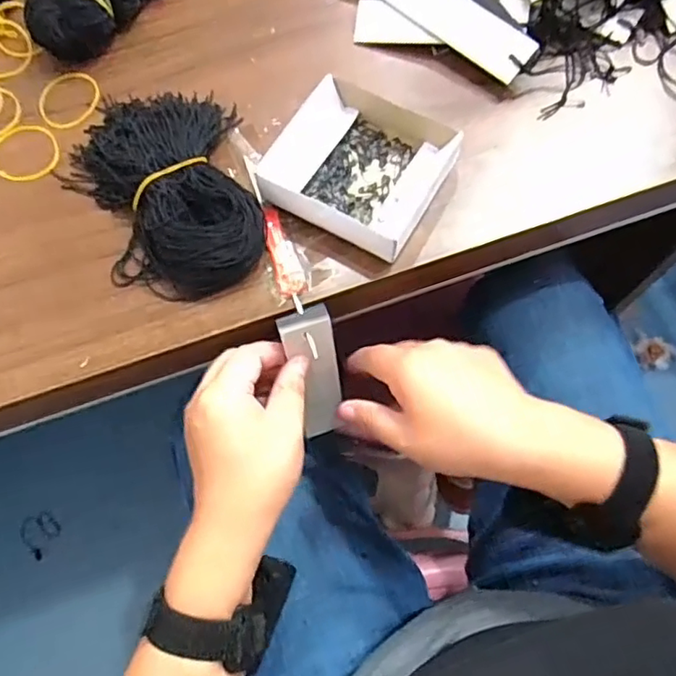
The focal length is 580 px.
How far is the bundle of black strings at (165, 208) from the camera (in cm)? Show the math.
Edge pixels: (166, 93), (166, 300)
Actual size ≈ 13.8 cm
Size in the image = 300 - 93 = 207 px
Distance from the camera = focal length · actual size / size in the image = 580 · 13.8 / 207 = 38.7 cm
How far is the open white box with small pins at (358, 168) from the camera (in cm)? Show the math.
Edge pixels: (284, 127), (432, 202)
Actual size ≈ 11.2 cm
Size in the image = √((432 - 284)² + (202 - 127)²) = 166 px
Distance from the camera = focal length · actual size / size in the image = 580 · 11.2 / 166 = 39.1 cm
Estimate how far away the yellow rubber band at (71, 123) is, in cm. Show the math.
Edge pixels: (38, 100), (100, 100)
Actual size ≈ 4.6 cm
Size in the image = 100 - 38 = 62 px
Distance from the camera = focal length · actual size / size in the image = 580 · 4.6 / 62 = 43.0 cm
